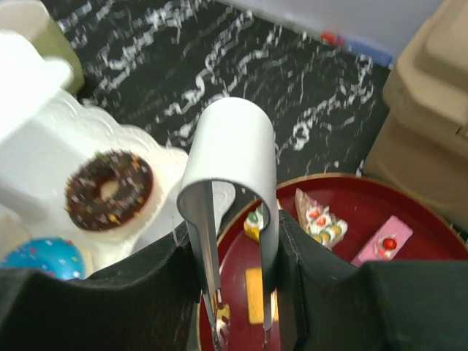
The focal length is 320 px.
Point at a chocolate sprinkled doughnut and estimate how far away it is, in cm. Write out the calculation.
Pixel: (99, 215)
Edge pixels: (72, 221), (145, 161)
Size in pixels = √((145 - 72)² + (221 - 161)²) = 94 px
Physical size ≈ 6.4 cm
Distance from the camera = focal length × physical size / size in pixels = 320 × 6.4 / 94 = 21.8 cm
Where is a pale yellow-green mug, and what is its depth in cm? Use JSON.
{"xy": [20, 16], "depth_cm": 38.2}
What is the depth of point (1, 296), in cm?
3.2
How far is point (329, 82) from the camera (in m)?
0.475
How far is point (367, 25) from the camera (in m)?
0.481
